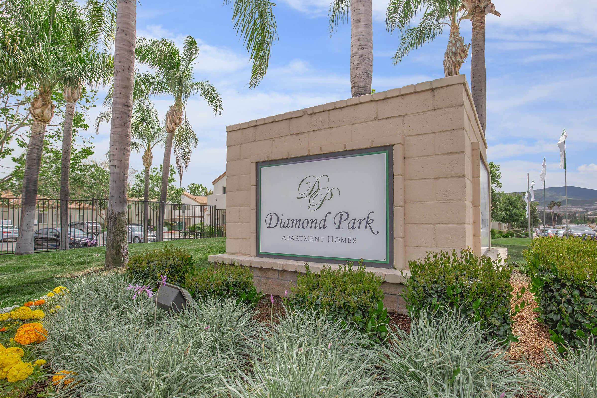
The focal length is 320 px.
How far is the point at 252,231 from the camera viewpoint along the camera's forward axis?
5.61m

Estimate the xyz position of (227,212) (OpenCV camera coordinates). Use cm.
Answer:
(-133, 25, 599)

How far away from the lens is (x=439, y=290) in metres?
3.06

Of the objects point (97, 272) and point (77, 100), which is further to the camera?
point (77, 100)

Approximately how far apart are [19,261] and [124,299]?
9181 millimetres

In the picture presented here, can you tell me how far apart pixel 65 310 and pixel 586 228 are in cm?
3807

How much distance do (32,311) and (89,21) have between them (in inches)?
590

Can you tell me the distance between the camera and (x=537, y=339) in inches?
139

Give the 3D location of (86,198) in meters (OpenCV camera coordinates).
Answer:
(-19.32, -0.03, 29.16)

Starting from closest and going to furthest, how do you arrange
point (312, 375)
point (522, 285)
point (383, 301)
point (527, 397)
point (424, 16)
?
point (312, 375)
point (527, 397)
point (383, 301)
point (522, 285)
point (424, 16)

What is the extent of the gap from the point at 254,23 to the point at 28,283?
7880 mm

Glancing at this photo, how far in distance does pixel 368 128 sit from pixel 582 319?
10.3 feet

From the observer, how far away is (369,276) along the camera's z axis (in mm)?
3475

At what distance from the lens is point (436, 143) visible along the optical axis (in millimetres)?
4094

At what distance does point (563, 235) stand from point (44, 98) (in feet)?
61.4

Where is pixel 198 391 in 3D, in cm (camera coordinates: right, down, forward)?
(-72, 139, 231)

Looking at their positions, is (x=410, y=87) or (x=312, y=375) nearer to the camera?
(x=312, y=375)

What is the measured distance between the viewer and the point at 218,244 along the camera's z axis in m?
12.9

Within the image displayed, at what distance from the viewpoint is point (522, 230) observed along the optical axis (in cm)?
4341

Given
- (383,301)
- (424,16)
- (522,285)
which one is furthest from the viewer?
(424,16)

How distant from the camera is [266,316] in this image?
4238 millimetres

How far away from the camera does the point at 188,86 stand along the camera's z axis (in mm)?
19125

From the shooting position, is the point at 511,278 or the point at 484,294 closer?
the point at 484,294
